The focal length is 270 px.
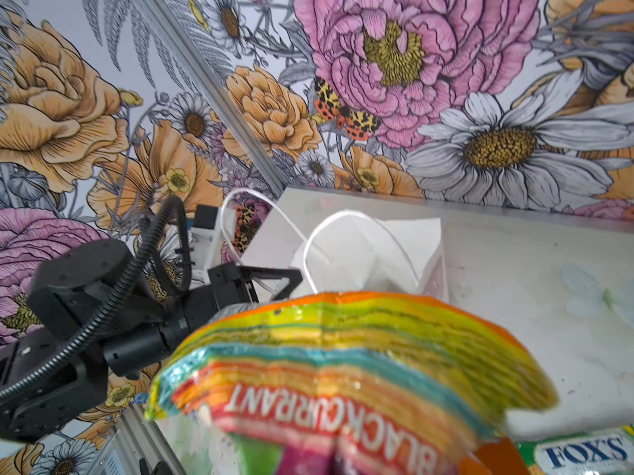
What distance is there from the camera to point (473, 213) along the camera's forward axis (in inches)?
21.48

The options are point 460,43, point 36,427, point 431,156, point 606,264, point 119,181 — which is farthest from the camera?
point 119,181

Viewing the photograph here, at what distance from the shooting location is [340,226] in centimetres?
34.9

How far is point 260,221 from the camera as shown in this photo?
35.21 inches

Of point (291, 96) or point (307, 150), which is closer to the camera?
point (291, 96)

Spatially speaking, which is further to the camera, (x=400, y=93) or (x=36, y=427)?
(x=400, y=93)

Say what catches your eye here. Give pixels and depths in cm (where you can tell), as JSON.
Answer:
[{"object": "green packet", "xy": [590, 452], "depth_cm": 29.2}, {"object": "rainbow snack packet", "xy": [353, 361]}]

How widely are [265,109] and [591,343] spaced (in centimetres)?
73.9

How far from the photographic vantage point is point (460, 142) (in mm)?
483

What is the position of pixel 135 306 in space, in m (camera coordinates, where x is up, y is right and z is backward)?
(-0.056, -0.157, -0.227)

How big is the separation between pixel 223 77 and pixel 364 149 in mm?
385

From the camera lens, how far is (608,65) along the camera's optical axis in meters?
0.32

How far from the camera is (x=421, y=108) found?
47.0 cm

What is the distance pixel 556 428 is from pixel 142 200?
83.2 centimetres

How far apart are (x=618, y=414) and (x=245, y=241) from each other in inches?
32.74

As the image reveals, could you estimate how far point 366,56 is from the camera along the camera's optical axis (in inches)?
17.67

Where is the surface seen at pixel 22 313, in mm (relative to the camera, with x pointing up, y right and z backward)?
(-137, -568, -503)

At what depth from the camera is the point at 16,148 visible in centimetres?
46.3
